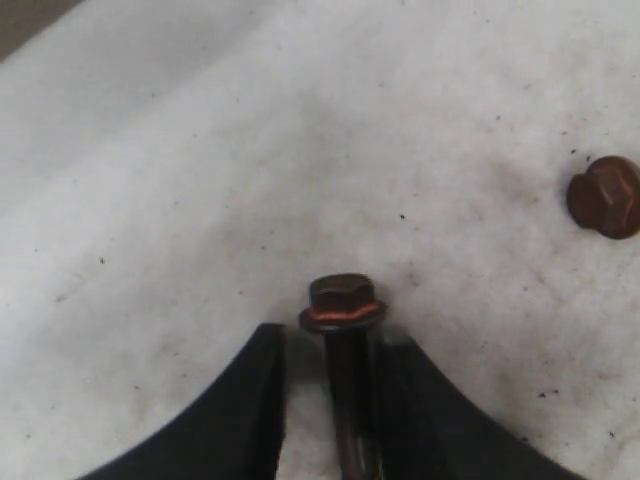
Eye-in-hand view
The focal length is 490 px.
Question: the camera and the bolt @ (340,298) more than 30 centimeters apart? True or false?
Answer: false

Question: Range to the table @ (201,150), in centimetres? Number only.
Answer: 11.6

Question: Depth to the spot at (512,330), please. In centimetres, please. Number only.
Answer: 12.7

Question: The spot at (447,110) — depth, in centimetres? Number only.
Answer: 12.2

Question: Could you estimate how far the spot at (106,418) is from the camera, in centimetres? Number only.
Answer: 11.7

